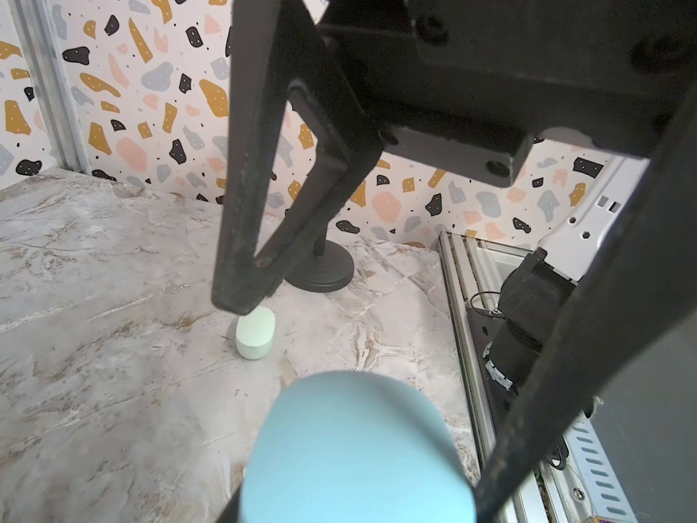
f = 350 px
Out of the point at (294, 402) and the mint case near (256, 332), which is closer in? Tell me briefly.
Should be the point at (294, 402).

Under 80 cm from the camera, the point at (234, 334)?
yep

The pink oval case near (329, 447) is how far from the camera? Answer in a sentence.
The camera can't see the pink oval case from here.

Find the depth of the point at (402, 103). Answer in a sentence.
It's about 11.6 cm away.

